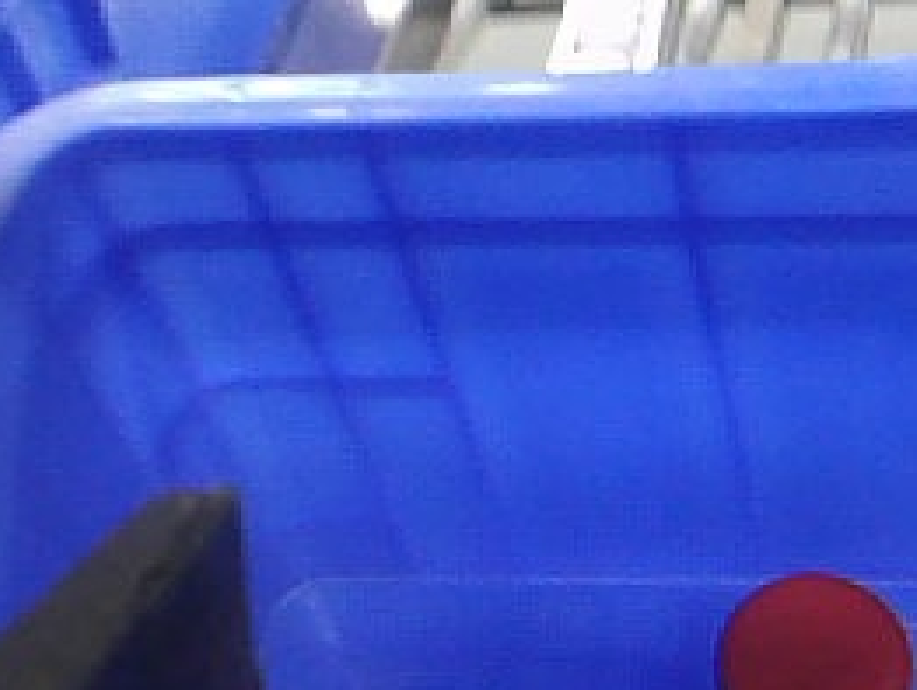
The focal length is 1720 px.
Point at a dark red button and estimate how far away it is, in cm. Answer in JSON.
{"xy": [817, 663], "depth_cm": 34.1}
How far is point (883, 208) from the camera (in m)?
0.349
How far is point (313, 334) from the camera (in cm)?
39.6
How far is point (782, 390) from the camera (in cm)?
39.0
